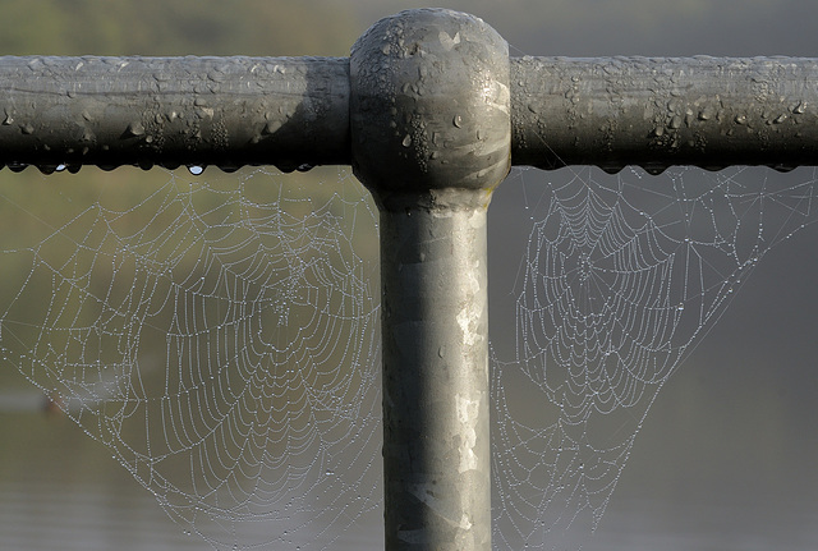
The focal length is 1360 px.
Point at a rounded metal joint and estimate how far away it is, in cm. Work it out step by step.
Position in the image: (430, 109)
Edges: (430, 9), (430, 206)
Span in pixels = 206 - 9 = 197 px
Actual span: about 8.2 cm
Depth = focal length * actual span / span in pixels = 1360 * 8.2 / 197 = 56.6 cm
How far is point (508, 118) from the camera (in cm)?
57.5
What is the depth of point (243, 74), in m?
0.580
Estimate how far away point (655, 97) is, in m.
0.584
